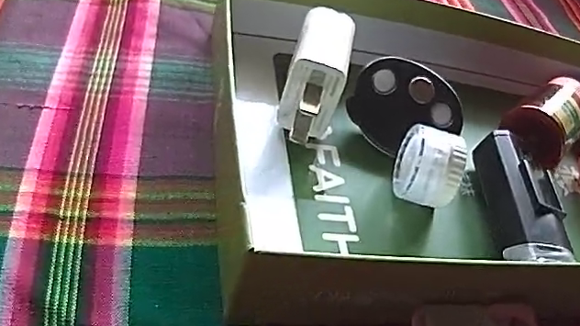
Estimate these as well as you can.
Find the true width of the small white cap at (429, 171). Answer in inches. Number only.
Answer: 1.0
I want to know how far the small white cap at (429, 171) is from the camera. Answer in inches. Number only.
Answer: 7.5
